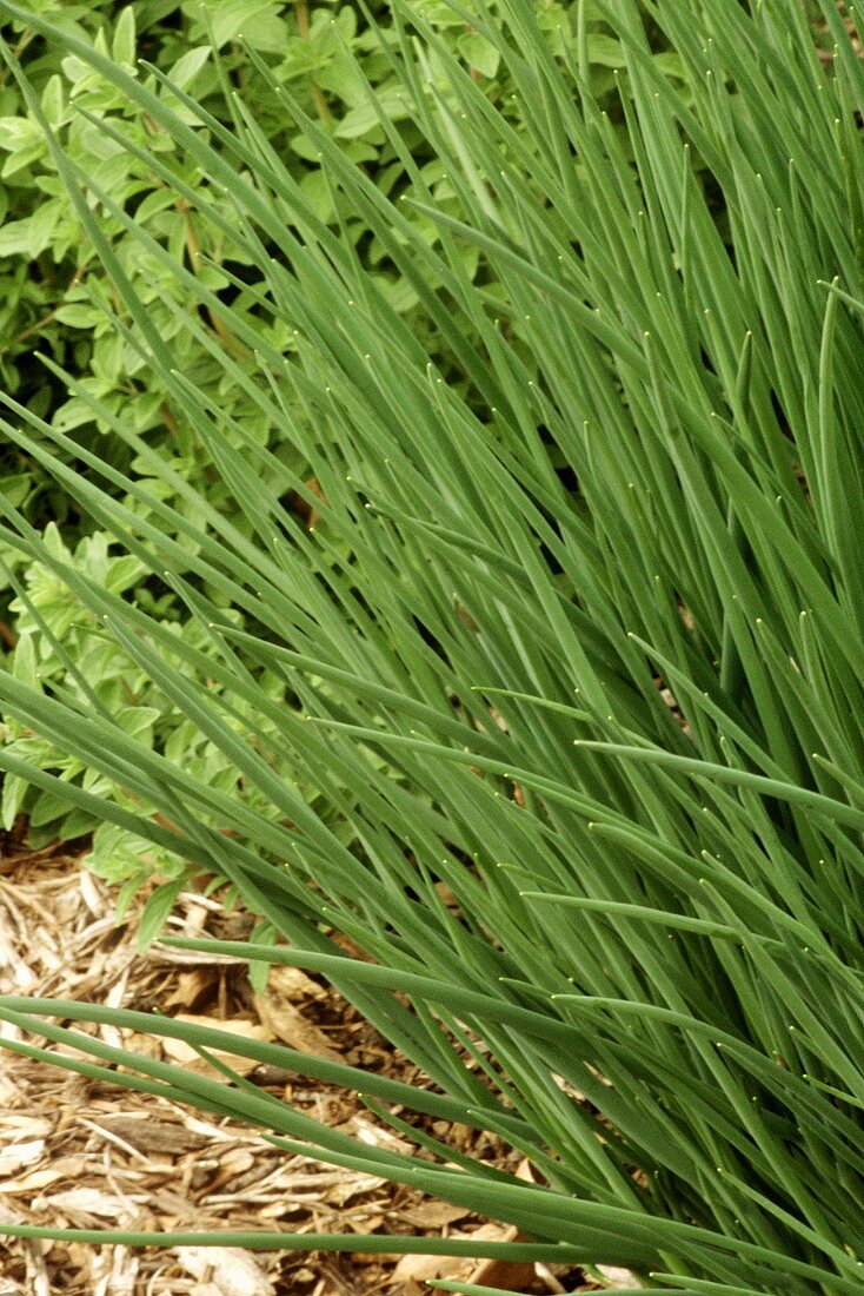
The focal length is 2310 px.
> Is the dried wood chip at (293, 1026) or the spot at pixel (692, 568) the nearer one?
the spot at pixel (692, 568)
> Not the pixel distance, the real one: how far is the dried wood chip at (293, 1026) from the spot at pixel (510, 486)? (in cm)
roughly 32.6cm
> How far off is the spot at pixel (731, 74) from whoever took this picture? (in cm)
roughly 64.1cm
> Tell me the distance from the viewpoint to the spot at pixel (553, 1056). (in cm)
roughly 62.0cm
